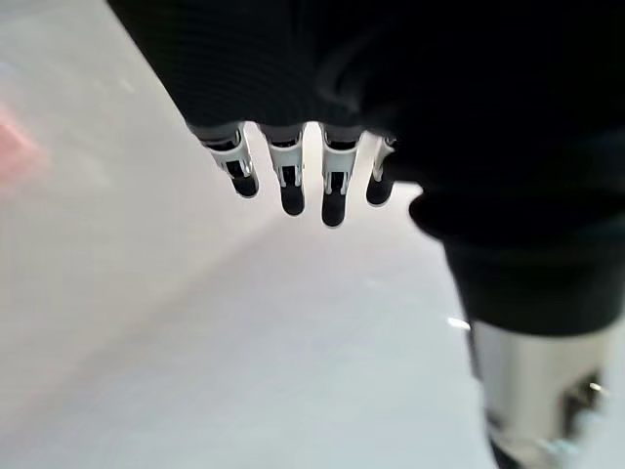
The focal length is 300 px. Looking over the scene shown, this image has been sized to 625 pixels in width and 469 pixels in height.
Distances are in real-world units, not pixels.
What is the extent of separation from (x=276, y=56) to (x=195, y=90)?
0.02 m

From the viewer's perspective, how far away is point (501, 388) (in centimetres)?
10.3

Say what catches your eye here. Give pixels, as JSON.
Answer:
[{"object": "pale wall", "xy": [146, 321]}]

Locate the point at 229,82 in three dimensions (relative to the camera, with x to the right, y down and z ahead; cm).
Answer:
(-2.1, -3.9, 7.1)

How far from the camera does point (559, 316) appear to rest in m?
0.07

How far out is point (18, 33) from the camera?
0.57 m

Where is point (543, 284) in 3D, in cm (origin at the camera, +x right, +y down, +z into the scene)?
(5.1, 0.8, 7.0)

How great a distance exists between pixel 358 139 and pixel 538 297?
3.25 inches

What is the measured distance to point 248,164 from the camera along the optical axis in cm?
14.7

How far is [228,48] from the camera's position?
61 mm

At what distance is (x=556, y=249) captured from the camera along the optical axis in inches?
2.65

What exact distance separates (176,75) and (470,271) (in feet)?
0.26

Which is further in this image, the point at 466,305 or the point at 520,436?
the point at 520,436

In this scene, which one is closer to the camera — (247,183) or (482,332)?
(482,332)

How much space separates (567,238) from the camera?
6.5 centimetres

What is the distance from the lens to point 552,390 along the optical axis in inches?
3.80

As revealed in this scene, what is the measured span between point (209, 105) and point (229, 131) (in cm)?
1.9

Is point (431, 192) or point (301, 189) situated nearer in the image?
point (431, 192)
